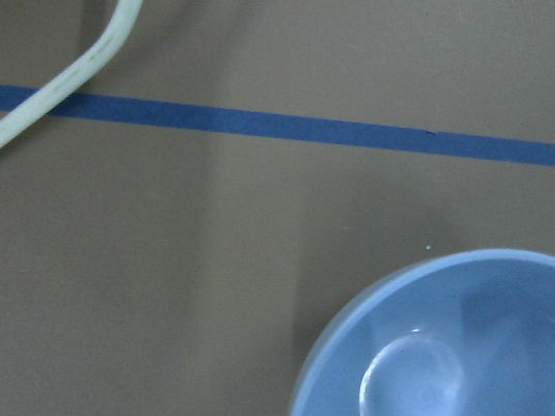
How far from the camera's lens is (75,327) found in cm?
18.9

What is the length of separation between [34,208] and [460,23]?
0.20m

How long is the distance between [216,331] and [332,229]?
6.4cm

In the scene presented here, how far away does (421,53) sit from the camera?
20.8cm

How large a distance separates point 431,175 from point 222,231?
0.310 feet

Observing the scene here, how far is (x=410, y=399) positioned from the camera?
0.635ft

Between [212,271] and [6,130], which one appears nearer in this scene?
[6,130]

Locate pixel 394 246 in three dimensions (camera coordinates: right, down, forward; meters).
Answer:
(0.051, 0.017, 0.209)

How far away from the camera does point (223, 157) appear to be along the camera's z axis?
0.20m

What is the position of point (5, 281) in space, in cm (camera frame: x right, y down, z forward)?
(-10.5, 2.8, 18.5)

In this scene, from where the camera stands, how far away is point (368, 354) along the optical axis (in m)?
0.19

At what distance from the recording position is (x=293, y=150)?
20.1cm

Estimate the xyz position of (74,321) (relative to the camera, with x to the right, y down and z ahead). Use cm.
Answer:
(-8.0, 4.5, 18.9)

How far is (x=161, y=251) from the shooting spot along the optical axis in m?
0.19

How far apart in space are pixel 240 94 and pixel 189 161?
3.5 centimetres

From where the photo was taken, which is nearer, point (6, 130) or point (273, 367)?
point (6, 130)

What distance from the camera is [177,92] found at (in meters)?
0.19

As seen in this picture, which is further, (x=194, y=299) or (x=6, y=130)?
(x=194, y=299)

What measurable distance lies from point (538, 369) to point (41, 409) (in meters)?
0.19

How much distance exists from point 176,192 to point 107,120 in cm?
3.9

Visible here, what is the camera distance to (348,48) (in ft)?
0.67
